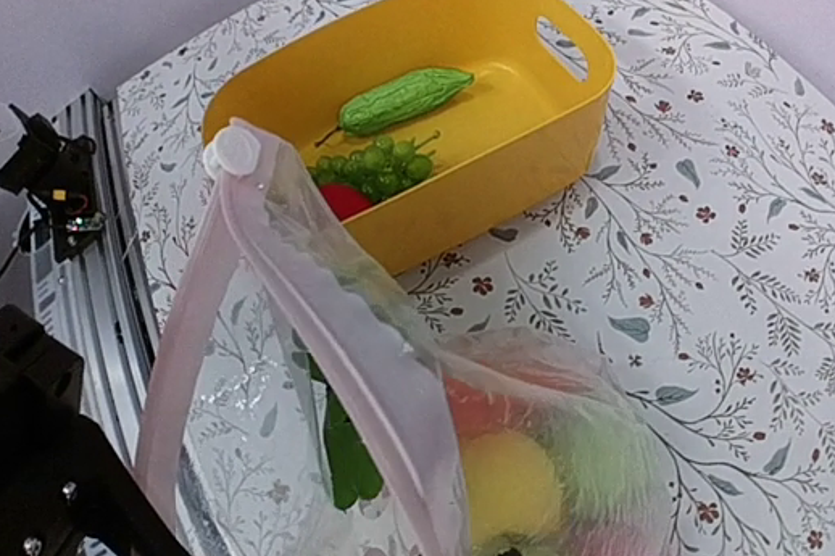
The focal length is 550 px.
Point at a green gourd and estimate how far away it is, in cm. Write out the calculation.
Position in the image: (403, 99)
Edges: (334, 129), (464, 72)
Span in the image = sqrt((464 - 334)**2 + (129 - 72)**2) = 142 px
Actual span ~ 13.5 cm
Distance from the camera = focal length * actual span / span in the image = 550 * 13.5 / 142 = 52.3 cm
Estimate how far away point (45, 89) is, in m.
0.616
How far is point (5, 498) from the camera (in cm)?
10.0
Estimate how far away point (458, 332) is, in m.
0.421
